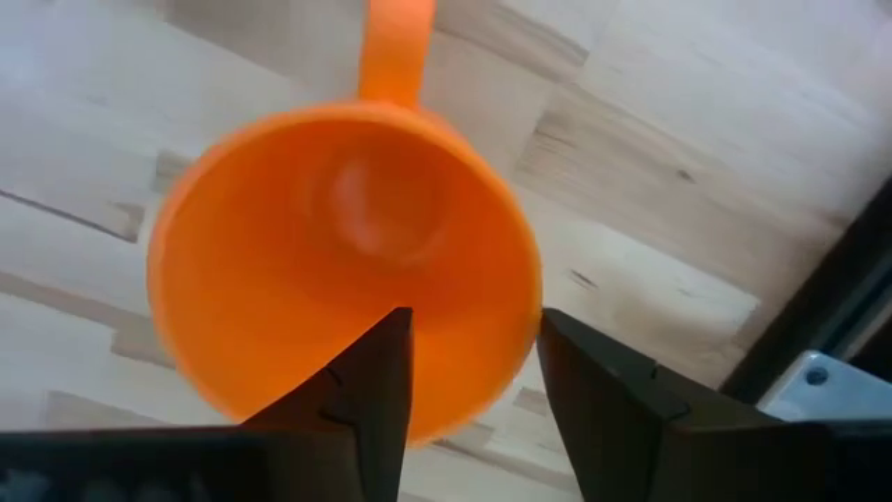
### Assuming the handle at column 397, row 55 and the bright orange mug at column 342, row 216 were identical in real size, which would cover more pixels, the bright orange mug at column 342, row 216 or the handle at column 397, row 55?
The handle

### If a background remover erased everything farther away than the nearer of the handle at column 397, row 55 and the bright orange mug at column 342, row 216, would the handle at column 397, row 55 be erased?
No

